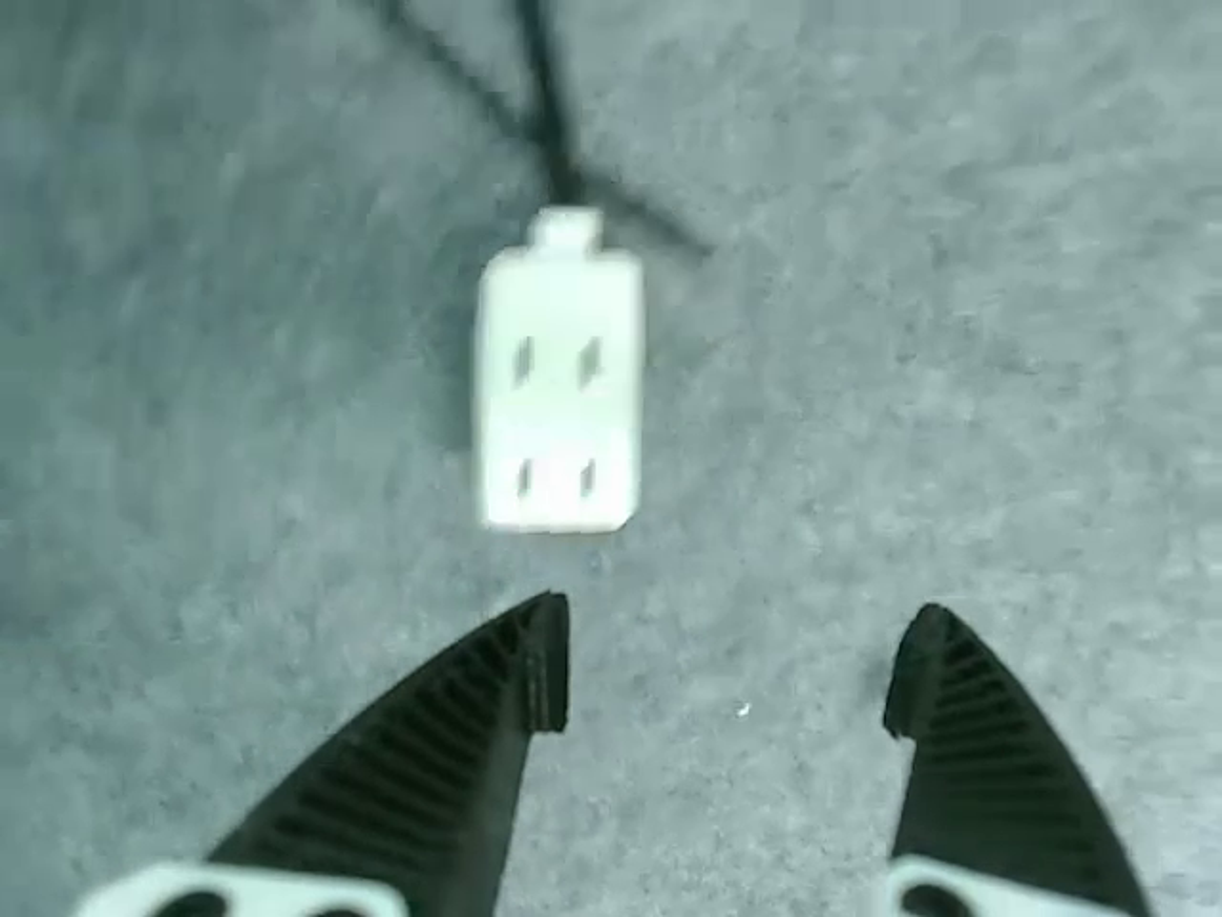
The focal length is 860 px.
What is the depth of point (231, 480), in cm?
18.1
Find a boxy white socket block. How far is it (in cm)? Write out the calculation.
Location: (562, 300)
Endpoints: (554, 532), (564, 209)
Size in the image = sqrt((564 - 554)**2 + (532 - 209)**2) = 323 px
True size ~ 6.0 cm
Distance = focal length * true size / size in the image = 860 * 6.0 / 323 = 16.0 cm
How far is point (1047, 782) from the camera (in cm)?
9.0
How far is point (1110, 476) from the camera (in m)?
0.181
